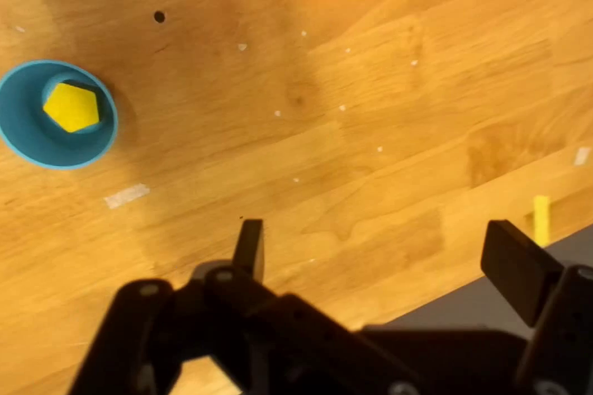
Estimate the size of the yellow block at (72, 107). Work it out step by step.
True span ≈ 4.1 cm
Endpoints: (65, 131), (80, 87)
Span in the image = √((80 − 65)² + (131 − 87)²) = 46 px
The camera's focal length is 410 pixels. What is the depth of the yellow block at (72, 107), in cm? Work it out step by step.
Depth = focal length × true span / span in the image = 410 × 4.1 / 46 = 36.5 cm
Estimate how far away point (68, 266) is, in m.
0.409
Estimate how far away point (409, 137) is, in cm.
47.7
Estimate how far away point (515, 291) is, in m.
0.140
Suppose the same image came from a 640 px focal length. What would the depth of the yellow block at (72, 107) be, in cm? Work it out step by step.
Depth = focal length × true span / span in the image = 640 × 4.1 / 46 = 57.0 cm
